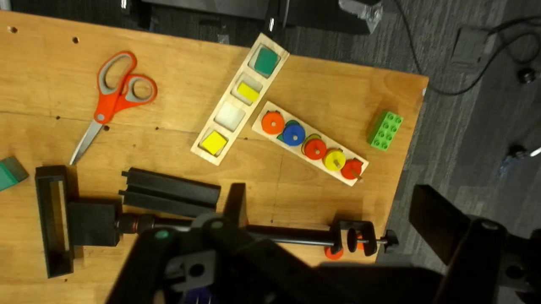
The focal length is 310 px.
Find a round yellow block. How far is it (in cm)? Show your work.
Pixel: (335, 157)
Opposite edges: (328, 169), (340, 150)
Span in pixels = √((340 − 328)² + (169 − 150)²) = 22 px
Actual span ≈ 3.8 cm
Distance from the camera = focal length × actual span / span in pixels = 310 × 3.8 / 22 = 53.5 cm
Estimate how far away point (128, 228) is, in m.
0.52
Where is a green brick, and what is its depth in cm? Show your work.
Pixel: (389, 120)
Opposite edges: (375, 148), (393, 113)
Span in pixels = √((393 − 375)² + (148 − 113)²) = 39 px
Actual span ≈ 6.5 cm
Distance from the camera = focal length × actual span / span in pixels = 310 × 6.5 / 39 = 51.7 cm
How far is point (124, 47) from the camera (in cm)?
46.0
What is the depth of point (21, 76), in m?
0.46
